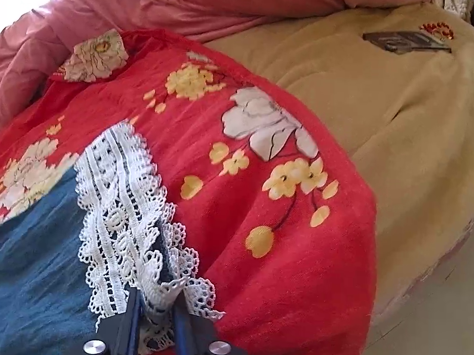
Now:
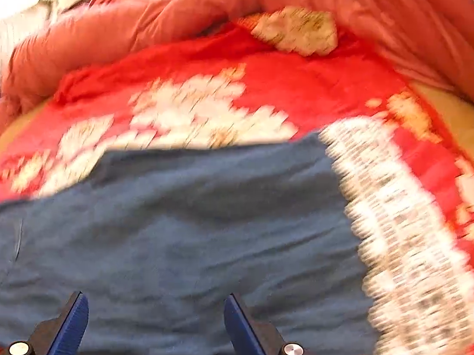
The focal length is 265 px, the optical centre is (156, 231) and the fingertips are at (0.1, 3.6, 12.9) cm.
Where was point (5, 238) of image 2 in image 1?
out of view
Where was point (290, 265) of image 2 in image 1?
[49, 287]
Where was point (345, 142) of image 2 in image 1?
[88, 162]
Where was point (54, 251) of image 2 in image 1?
out of view
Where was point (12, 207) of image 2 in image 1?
out of view
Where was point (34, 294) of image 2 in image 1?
out of view
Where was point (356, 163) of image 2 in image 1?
[92, 178]
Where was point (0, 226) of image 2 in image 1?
out of view
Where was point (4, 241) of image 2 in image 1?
out of view
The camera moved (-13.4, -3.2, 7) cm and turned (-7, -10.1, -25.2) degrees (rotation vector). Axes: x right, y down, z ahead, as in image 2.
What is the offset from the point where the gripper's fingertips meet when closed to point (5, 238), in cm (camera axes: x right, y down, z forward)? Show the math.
In image 1: out of view, so can't triangulate
Depth ~ 26.5 cm
Right of the camera ~ -17.0 cm
Down from the camera ~ 0.8 cm
Offset = (right, down, depth) - fingertips = (-17.0, 0.8, 26.5) - (0.1, 3.6, 12.9) = (-17.1, -2.8, 13.6) cm
Is that point where the fingertips would close? no
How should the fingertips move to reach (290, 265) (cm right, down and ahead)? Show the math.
In image 1: (49, 287)
Lens distortion: too large to triangulate
Depth ~ 13.8 cm
Right of the camera ~ 7.8 cm
Down from the camera ~ 2.0 cm
Offset = (right, down, depth) - fingertips = (7.8, 2.0, 13.8) - (0.1, 3.6, 12.9) = (7.7, -1.6, 0.9) cm
Is that point where the fingertips would close? no
